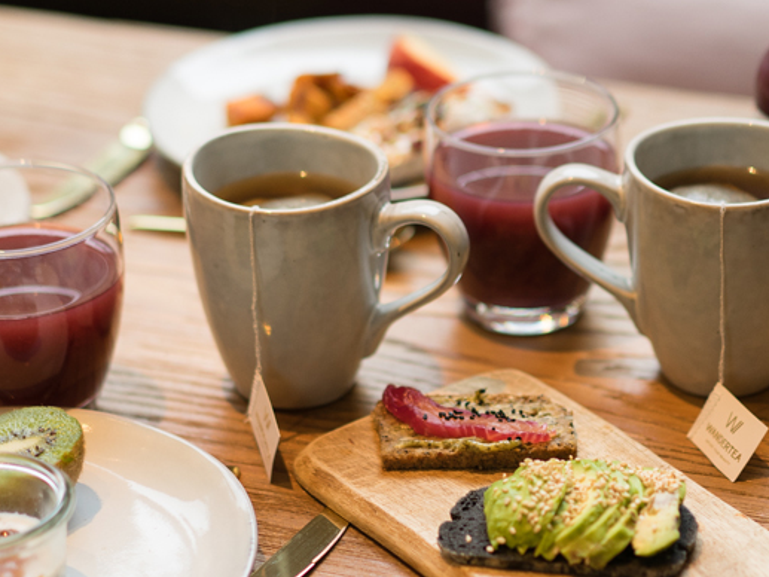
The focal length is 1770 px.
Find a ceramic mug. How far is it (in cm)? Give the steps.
Position in the image: (708, 250)
Endpoints: (670, 124), (757, 390)
Apparent size = √((757 − 670)² + (390 − 124)²) = 280 px
True size ≈ 11.5 cm
Depth = focal length × true size ÷ apparent size = 1770 × 11.5 ÷ 280 = 72.7 cm
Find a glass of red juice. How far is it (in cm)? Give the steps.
Position in the image: (504, 182)
Endpoints: (519, 72), (522, 332)
Apparent size = √((522 − 519)² + (332 − 72)²) = 260 px
True size ≈ 11.9 cm
Depth = focal length × true size ÷ apparent size = 1770 × 11.9 ÷ 260 = 81.0 cm
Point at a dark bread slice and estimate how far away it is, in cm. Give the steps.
Position in the image: (626, 564)
Endpoints: (439, 537), (689, 562)
Apparent size = √((689 − 439)² + (562 − 537)²) = 251 px
True size ≈ 9.2 cm
Depth = focal length × true size ÷ apparent size = 1770 × 9.2 ÷ 251 = 64.9 cm
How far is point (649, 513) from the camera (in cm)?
65.0
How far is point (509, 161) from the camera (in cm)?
79.9
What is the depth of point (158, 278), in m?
0.87
